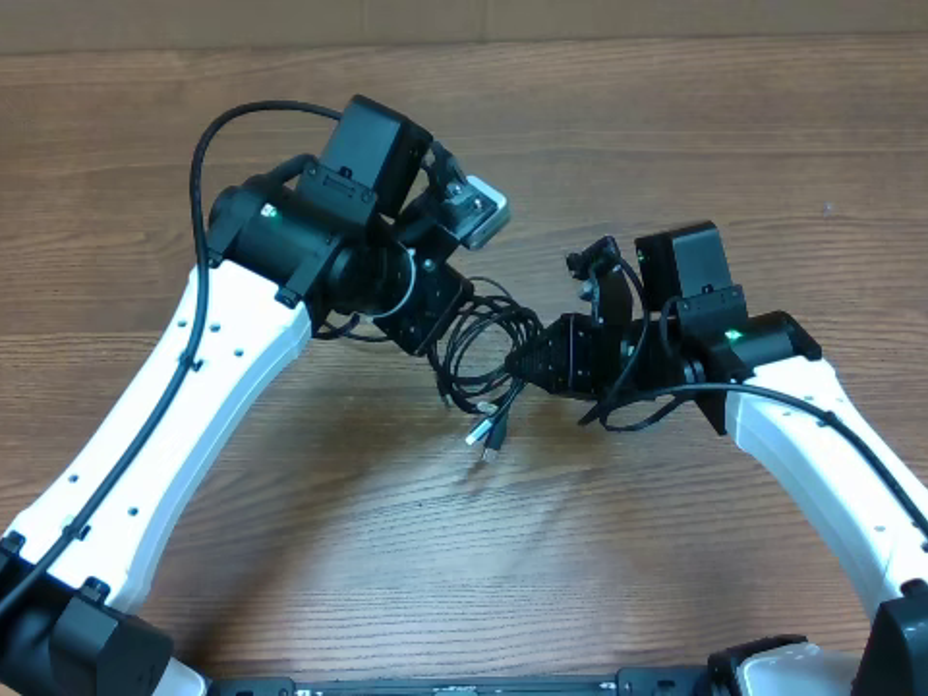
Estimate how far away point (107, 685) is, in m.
0.41
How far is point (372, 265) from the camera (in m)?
0.53
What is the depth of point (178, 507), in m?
0.45
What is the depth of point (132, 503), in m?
0.42
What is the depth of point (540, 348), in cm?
78.5
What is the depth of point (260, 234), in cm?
47.2
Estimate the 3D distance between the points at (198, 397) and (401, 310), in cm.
21.2
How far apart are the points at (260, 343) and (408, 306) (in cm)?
18.7
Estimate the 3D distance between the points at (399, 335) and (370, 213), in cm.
13.1
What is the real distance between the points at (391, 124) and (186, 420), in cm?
21.4
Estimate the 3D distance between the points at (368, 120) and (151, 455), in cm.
23.4
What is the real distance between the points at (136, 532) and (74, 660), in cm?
6.0
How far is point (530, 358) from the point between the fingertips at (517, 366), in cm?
2.3
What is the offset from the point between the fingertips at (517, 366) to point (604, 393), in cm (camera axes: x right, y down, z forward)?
6.3, 2.1, -7.9
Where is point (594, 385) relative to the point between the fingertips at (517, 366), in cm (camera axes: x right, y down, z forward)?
5.3, 1.4, -8.8
